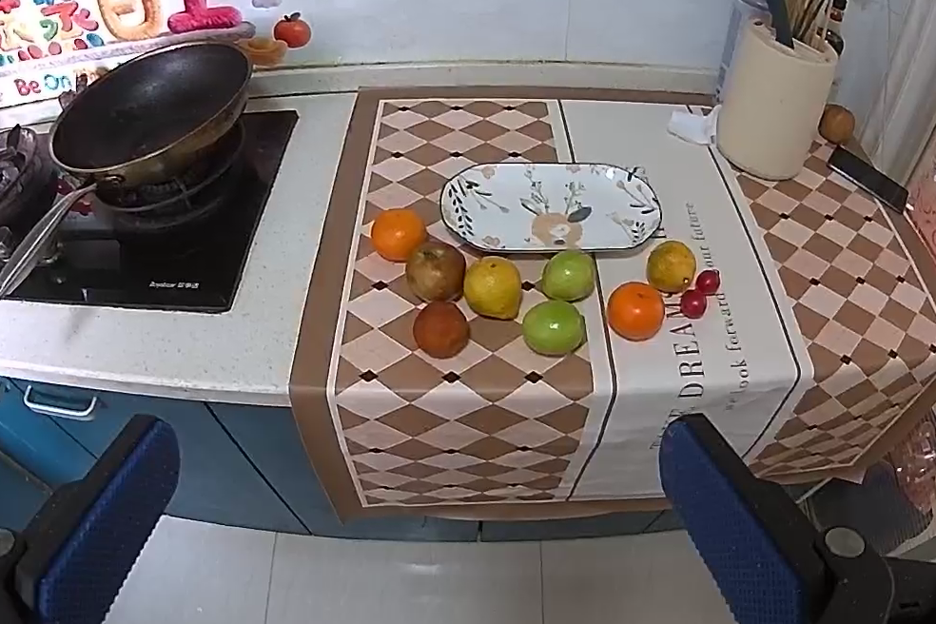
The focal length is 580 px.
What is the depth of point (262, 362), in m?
0.61
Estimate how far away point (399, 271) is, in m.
0.69
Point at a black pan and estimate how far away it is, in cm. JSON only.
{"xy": [141, 122], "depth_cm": 81.3}
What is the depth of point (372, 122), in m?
0.90
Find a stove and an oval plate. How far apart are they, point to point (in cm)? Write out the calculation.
Stove: pixel (157, 246), depth ≈ 72.9 cm
Oval plate: pixel (500, 207), depth ≈ 73.7 cm
Difference in the image plane ≈ 45.8 cm
Depth difference = 73.7 - 72.9 = 0.8 cm
Distance = √(difference in the image plane² + depth difference²) = √(45.8² + 0.8²) = 45.8 cm
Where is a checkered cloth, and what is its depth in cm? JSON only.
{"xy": [866, 315], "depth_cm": 58.2}
